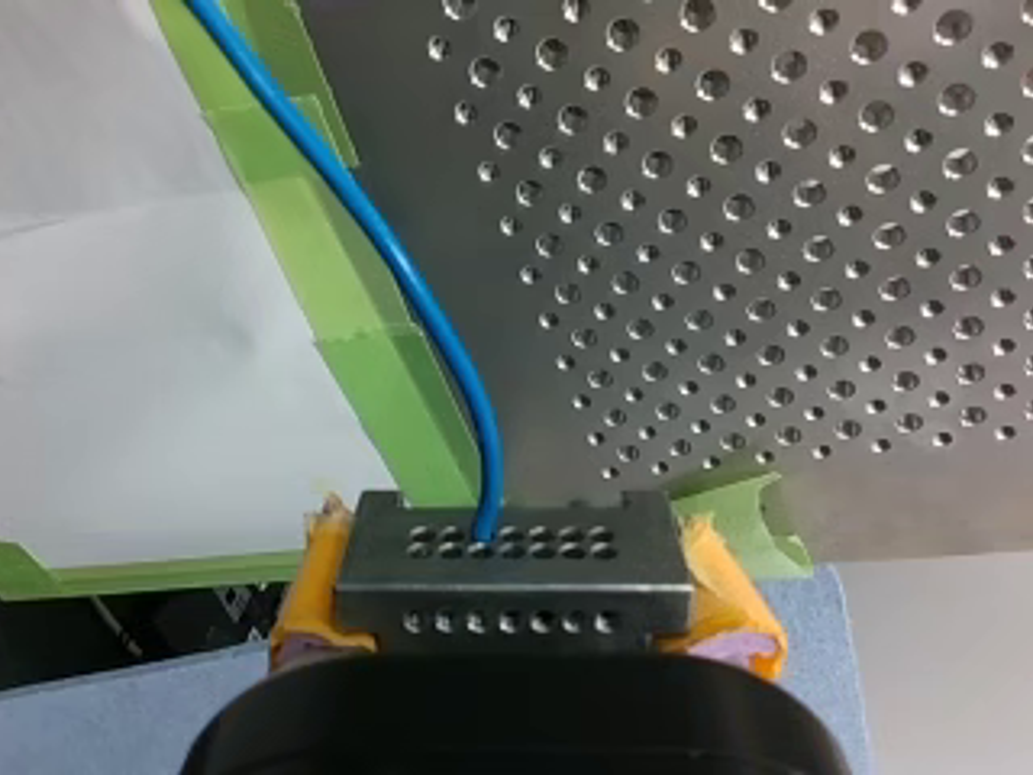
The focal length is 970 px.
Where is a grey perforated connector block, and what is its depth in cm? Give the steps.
Location: (572, 589)
Edge pixels: (343, 571), (685, 571)
Size in pixels = 685 - 343 = 342 px
True size ≈ 3.8 cm
Distance from the camera = focal length * true size / size in pixels = 970 * 3.8 / 342 = 10.8 cm
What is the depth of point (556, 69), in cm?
27.4
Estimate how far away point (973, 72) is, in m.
0.26
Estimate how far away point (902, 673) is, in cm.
46.2
